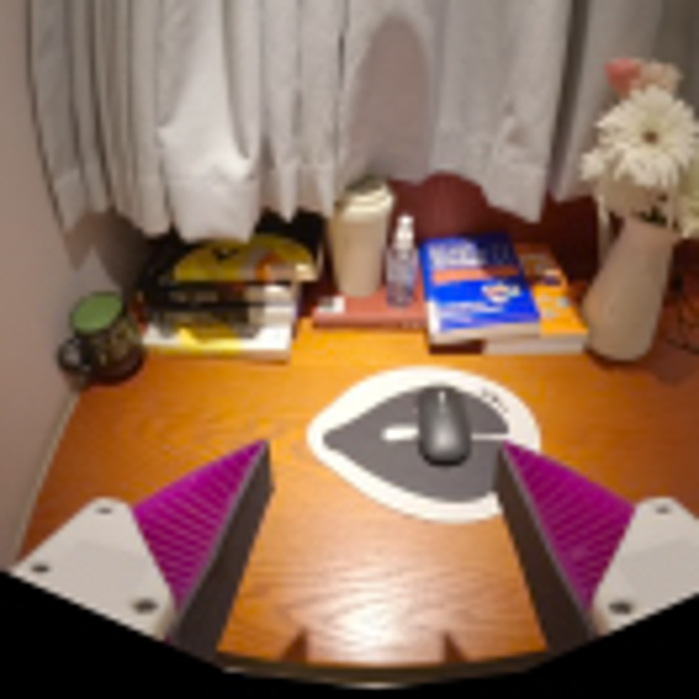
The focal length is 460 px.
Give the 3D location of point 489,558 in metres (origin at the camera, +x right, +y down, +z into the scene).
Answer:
(0.135, 0.217, 0.419)

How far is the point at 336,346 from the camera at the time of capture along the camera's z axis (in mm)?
633

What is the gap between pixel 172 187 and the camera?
0.445 meters

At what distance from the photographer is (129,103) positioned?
0.395 metres

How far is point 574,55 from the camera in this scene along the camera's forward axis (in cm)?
41.8

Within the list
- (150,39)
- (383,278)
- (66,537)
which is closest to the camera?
(66,537)

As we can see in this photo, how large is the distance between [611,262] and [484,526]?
0.374 meters

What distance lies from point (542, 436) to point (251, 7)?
557 mm

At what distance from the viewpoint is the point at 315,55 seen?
0.387 metres

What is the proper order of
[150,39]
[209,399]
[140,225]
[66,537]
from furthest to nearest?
[209,399]
[140,225]
[150,39]
[66,537]

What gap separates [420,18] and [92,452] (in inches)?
25.11

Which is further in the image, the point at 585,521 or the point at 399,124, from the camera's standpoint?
the point at 399,124

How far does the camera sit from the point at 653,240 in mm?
462

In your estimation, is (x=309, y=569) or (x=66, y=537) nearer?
(x=66, y=537)

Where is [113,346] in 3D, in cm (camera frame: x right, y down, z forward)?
(-30.4, 0.7, 54.5)

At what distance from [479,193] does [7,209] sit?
65.7 cm

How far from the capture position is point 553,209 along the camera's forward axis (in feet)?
2.225

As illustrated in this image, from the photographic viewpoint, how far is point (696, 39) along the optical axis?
16.40 inches

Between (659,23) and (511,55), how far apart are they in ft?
0.726

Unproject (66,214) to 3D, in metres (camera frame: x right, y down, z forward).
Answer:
(-0.365, -0.154, 0.492)

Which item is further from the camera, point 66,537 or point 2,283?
point 2,283

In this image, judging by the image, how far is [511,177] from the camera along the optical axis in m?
0.494

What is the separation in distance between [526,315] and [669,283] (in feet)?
1.234
